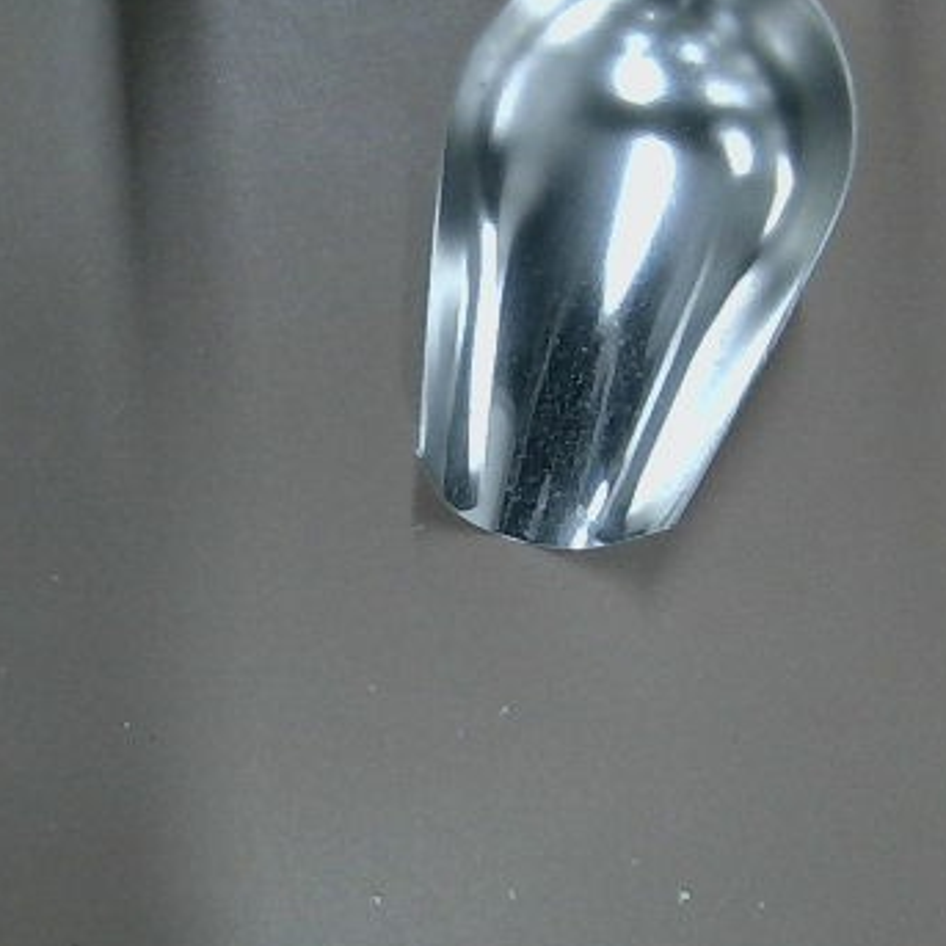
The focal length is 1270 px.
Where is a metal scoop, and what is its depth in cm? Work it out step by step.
Position in the image: (649, 142)
Edges: (441, 172), (792, 303)
Size in the image = √((792 - 441)² + (303 - 172)²) = 375 px
Physical size ≈ 9.3 cm
Distance = focal length · physical size / size in the image = 1270 · 9.3 / 375 = 31.5 cm
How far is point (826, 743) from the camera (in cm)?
34.1
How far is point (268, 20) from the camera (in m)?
0.337
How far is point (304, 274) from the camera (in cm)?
33.9
